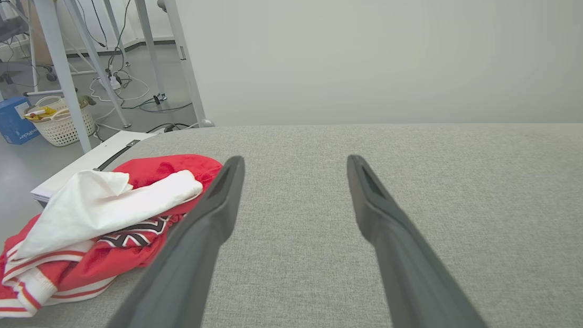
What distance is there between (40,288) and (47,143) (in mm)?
1435

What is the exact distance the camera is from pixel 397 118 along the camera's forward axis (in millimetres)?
689

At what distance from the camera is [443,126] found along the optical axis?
44.8cm

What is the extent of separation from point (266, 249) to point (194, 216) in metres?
0.196

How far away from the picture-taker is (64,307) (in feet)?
0.749

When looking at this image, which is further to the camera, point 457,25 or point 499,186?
point 457,25

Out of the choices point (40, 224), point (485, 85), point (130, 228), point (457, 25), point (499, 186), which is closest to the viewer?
point (40, 224)

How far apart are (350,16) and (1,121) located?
1.623 meters

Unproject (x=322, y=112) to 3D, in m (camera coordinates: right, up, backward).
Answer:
(0.085, 0.142, -0.705)

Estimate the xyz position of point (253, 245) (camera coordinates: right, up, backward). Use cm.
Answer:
(-3.8, -8.2, -26.5)

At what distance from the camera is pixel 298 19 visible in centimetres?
56.3

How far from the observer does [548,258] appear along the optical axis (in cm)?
23.6

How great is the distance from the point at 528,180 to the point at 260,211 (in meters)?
0.329

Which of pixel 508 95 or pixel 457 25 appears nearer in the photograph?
pixel 457 25

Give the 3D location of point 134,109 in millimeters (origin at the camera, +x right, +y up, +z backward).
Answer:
(-937, 325, -1483)

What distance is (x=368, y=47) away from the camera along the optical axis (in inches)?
23.06

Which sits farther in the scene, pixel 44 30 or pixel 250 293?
pixel 44 30

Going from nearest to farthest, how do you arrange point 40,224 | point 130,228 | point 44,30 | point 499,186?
point 40,224, point 130,228, point 499,186, point 44,30

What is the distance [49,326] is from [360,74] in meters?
0.670

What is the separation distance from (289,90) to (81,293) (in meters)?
0.577

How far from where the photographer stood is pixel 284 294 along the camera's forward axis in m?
0.228

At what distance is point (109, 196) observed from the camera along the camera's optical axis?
0.751ft

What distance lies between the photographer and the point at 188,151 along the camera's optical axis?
417 mm
